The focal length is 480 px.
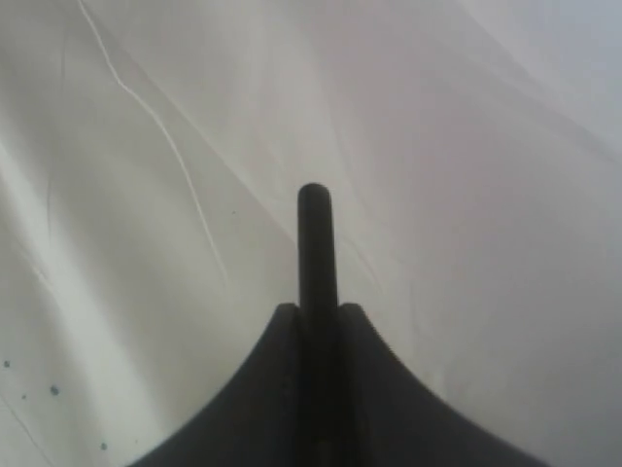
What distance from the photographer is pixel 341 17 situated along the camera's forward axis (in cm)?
39.7

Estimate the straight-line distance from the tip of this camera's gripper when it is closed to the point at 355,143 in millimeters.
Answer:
303

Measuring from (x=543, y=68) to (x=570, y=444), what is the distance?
0.303m

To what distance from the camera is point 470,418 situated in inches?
16.45

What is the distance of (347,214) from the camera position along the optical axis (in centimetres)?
41.5

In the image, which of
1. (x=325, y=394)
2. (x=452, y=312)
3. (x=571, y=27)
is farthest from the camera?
(x=452, y=312)

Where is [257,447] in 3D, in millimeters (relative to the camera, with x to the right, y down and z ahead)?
(-7, 31, 64)

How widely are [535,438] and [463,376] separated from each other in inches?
3.06

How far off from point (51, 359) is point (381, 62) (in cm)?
45.9

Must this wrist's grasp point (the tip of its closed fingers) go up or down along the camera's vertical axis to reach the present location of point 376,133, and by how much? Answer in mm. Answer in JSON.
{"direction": "up", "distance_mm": 100}

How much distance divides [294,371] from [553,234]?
1.118ft

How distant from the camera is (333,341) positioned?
10.6cm

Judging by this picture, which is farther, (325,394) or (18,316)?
(18,316)

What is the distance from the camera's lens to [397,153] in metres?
0.397

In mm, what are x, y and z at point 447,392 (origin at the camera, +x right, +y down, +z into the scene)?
(119, 155, 416)

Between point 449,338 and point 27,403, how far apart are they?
0.466 m

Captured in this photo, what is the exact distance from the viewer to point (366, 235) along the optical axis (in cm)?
41.3

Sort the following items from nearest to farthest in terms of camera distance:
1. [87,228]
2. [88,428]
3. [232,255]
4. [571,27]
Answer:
[571,27]
[232,255]
[87,228]
[88,428]

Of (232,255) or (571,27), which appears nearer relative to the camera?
(571,27)

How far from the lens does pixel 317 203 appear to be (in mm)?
128

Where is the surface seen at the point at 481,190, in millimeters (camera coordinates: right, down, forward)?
(138, -18, 385)

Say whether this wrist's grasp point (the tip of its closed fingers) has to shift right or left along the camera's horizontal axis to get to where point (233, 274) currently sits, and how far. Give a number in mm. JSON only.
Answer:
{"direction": "left", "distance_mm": 73}

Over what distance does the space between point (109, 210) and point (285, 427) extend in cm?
44.4

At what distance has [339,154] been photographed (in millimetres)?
410

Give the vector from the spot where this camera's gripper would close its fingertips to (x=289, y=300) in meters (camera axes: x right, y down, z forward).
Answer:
(-0.020, 0.046, 0.320)

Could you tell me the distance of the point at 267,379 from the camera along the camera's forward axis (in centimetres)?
8.4

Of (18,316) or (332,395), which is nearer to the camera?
(332,395)
